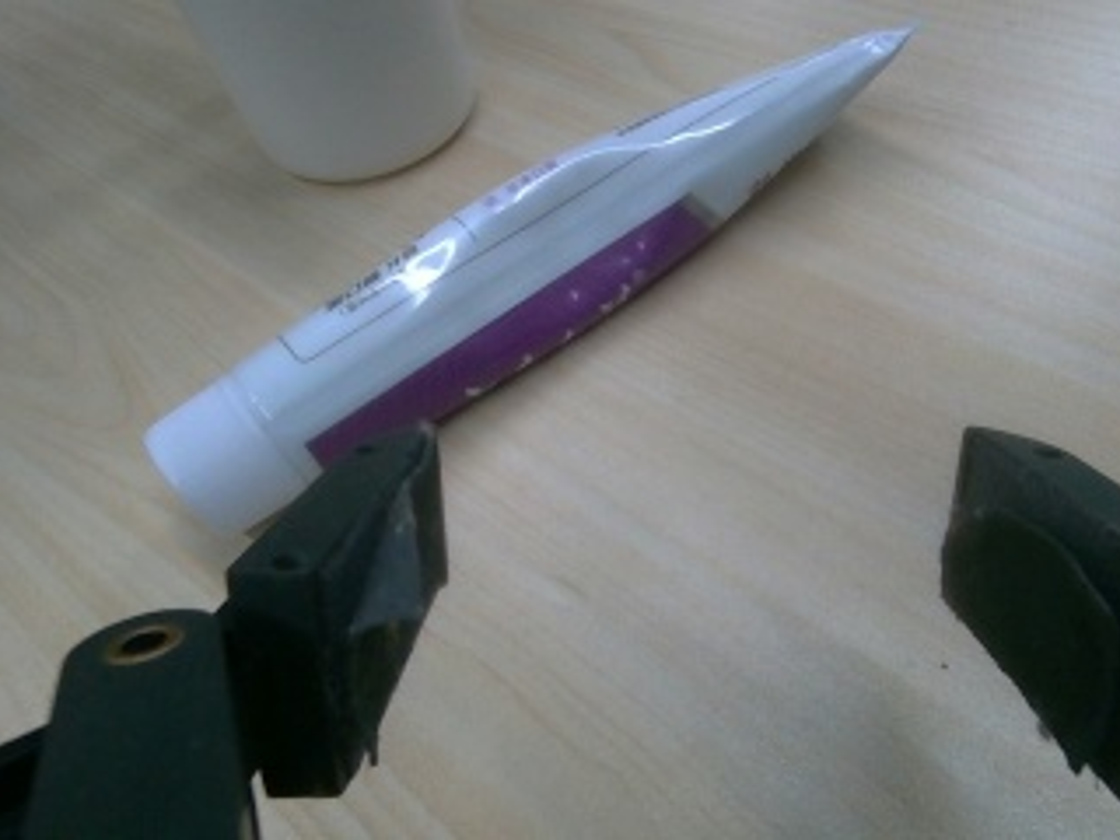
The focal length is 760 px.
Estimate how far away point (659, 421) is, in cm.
16.3
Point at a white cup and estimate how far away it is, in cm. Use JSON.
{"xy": [344, 71], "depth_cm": 19.7}
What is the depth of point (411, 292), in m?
0.153
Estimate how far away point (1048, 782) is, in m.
0.116
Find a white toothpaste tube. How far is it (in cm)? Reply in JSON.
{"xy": [547, 253], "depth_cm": 16.5}
